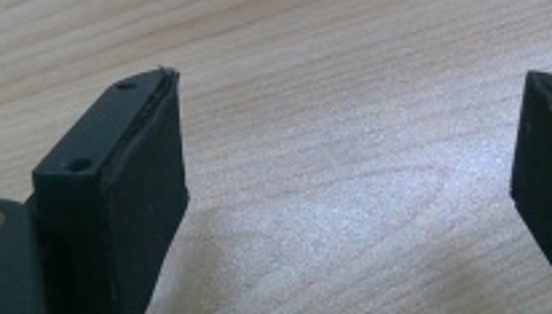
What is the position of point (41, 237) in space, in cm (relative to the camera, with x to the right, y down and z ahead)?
(-2.8, 1.0, 7.3)

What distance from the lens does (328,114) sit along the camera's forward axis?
13.5 centimetres

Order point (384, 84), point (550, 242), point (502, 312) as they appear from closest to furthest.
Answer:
point (550, 242) < point (502, 312) < point (384, 84)

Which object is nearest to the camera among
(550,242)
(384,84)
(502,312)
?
(550,242)

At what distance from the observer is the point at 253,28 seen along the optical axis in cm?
14.6

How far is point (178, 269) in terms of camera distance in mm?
121

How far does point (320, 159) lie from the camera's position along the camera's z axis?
130 millimetres

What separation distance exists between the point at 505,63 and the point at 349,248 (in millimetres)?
62

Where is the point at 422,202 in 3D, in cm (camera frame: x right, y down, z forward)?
(3.2, 1.0, 12.5)

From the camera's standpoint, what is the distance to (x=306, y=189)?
12.7 cm

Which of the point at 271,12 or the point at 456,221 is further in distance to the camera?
the point at 271,12

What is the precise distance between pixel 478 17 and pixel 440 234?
2.38 inches

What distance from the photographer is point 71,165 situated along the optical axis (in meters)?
0.074

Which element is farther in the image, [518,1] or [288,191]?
[518,1]

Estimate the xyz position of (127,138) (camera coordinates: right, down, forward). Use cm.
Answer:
(-2.0, -0.3, 8.2)

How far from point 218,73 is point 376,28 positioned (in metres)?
0.042

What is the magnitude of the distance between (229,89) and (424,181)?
50 millimetres

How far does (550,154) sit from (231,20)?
8.7 centimetres

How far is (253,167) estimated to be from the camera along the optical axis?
13.0 cm

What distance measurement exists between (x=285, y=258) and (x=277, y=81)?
0.141ft

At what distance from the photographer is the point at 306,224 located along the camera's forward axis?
124 millimetres

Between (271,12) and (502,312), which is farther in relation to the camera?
(271,12)

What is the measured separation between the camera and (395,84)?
138 millimetres
